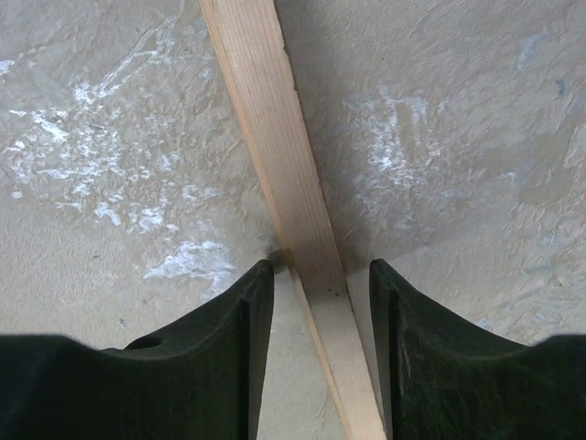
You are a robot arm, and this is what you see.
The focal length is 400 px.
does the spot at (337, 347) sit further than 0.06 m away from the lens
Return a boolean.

True

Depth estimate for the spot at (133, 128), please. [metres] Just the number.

0.128

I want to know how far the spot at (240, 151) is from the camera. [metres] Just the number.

0.132

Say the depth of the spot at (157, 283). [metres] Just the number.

0.155

